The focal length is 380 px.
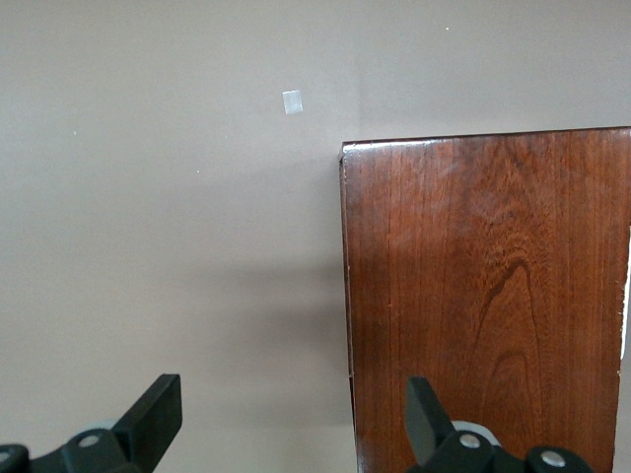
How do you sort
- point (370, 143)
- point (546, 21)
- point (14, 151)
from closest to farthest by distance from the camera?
point (370, 143) → point (546, 21) → point (14, 151)

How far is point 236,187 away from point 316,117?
15.0 cm

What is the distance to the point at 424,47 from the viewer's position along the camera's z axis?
1.677ft

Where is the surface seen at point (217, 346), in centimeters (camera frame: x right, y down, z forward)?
(-15.6, 16.2, 58.6)

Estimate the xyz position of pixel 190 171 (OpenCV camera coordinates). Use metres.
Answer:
(-0.182, -0.098, 0.544)

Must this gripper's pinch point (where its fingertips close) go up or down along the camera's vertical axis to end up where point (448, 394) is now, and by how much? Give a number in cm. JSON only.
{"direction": "down", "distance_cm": 8.7}

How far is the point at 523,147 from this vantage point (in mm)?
328

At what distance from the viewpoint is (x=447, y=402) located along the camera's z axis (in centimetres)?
37.0

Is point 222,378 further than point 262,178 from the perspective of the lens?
Yes

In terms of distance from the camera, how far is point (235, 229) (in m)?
0.556

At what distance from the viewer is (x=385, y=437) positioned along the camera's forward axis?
1.234 feet

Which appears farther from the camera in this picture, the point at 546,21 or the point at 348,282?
the point at 546,21

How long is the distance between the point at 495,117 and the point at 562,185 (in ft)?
0.747

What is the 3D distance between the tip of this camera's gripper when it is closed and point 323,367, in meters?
0.445

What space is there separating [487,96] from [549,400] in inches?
15.14

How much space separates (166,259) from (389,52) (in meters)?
0.432

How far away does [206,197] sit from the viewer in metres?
0.550

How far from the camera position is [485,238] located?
342 millimetres

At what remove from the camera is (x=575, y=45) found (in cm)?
50.7

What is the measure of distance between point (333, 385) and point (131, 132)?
1.572 feet

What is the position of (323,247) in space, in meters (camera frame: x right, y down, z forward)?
(0.008, 0.010, 0.558)

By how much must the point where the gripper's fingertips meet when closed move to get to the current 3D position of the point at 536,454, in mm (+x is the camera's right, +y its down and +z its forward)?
(66, -7, -67)

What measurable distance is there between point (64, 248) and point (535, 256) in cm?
61.8

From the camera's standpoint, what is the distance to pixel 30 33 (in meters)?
0.517

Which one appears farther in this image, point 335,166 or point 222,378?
point 222,378

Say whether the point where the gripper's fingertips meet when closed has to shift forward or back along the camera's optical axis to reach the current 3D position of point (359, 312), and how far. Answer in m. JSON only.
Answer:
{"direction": "forward", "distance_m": 0.192}

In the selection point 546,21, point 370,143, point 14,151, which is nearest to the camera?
point 370,143
